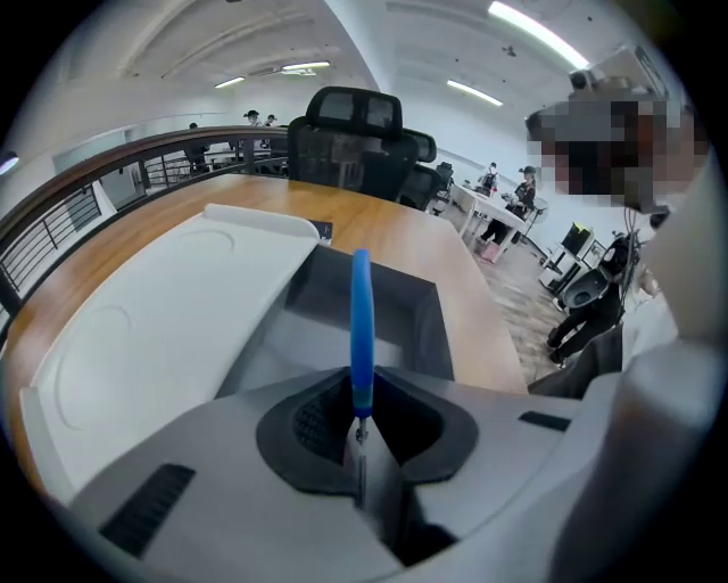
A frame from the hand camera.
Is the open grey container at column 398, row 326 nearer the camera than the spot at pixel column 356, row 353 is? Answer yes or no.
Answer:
no
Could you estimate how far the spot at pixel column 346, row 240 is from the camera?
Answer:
30.2 cm
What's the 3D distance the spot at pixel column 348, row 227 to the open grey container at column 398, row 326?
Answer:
24.7 cm
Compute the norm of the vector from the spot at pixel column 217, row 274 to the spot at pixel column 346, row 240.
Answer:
22.9 cm
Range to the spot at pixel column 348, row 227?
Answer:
34.6 cm
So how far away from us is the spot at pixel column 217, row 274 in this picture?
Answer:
9.7 cm
